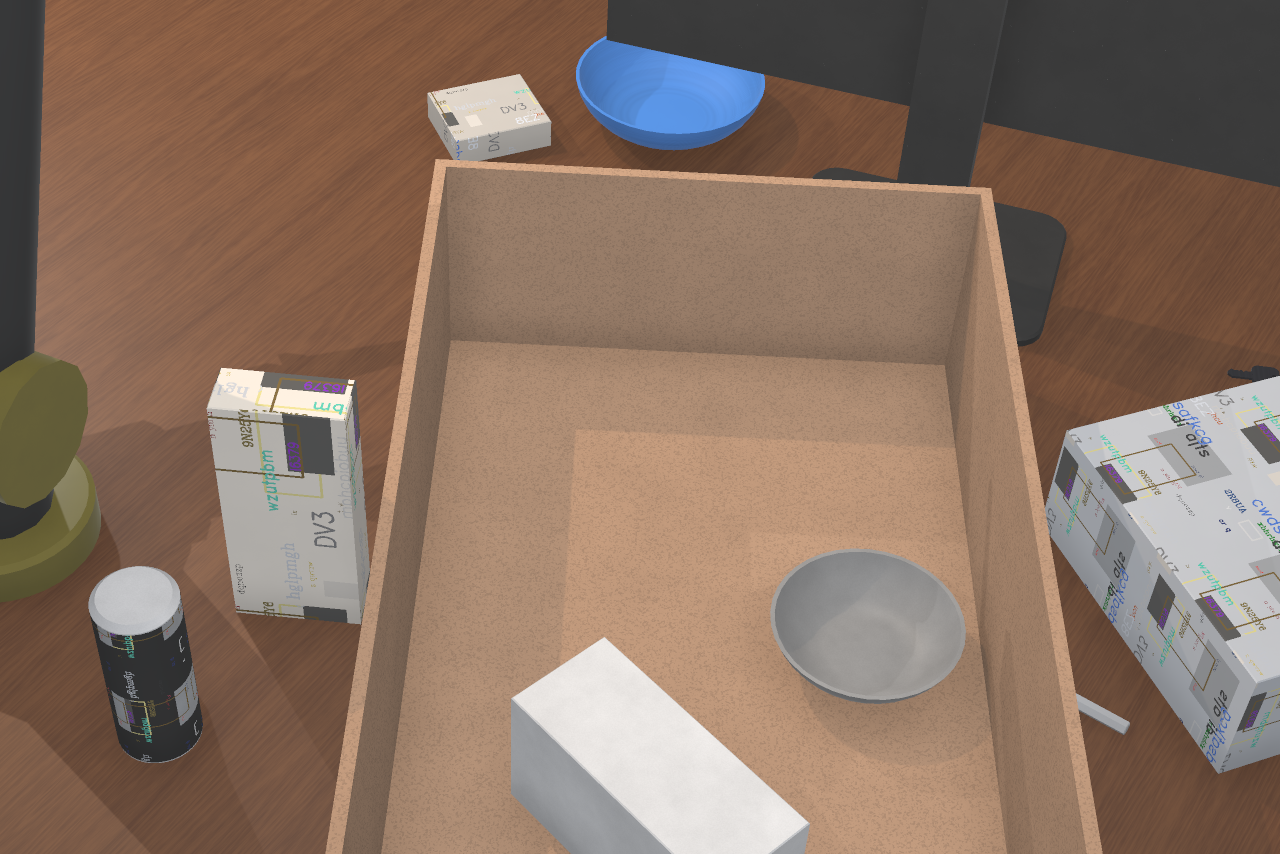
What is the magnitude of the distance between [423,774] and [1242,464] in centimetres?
58.7

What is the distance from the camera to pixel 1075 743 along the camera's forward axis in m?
1.08

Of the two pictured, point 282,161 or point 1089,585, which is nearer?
point 1089,585

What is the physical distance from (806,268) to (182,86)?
62.8 centimetres

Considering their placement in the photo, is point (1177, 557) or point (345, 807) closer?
point (345, 807)

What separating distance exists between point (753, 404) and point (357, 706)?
0.52m

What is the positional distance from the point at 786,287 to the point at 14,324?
0.56m

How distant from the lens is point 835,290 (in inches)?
58.78

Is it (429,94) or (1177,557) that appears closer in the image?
(1177,557)

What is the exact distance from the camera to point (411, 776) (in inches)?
49.09

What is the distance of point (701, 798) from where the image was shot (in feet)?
3.70

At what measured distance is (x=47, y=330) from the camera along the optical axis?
1.53 m

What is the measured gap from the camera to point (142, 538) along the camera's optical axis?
1.38m

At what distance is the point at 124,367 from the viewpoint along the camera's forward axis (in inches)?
59.16

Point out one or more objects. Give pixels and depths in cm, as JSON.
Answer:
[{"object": "can", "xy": [146, 663], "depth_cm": 117.6}, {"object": "key", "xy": [1254, 373], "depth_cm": 155.4}]

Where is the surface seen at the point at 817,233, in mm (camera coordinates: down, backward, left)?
(-142, -1455, -130)

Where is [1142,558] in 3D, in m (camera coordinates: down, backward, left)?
(0.087, -1.309, -0.331)

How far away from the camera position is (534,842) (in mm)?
1217
